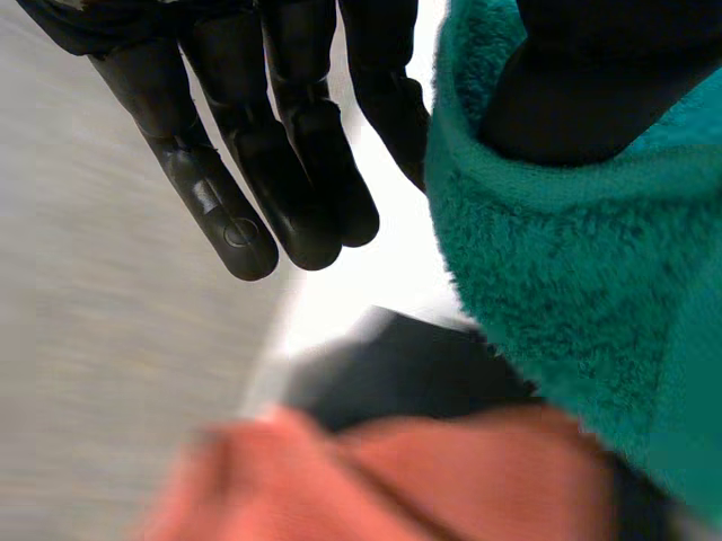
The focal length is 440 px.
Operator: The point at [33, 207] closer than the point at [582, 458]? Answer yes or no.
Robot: no
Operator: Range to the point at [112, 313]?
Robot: 506 mm
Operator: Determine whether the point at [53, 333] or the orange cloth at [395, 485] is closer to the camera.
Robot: the orange cloth at [395, 485]
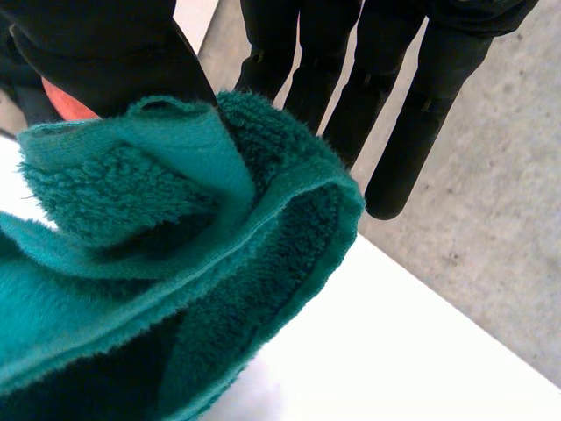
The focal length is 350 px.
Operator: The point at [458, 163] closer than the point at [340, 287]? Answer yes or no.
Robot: no
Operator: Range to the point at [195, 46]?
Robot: 904 mm
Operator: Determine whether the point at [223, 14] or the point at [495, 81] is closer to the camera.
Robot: the point at [495, 81]
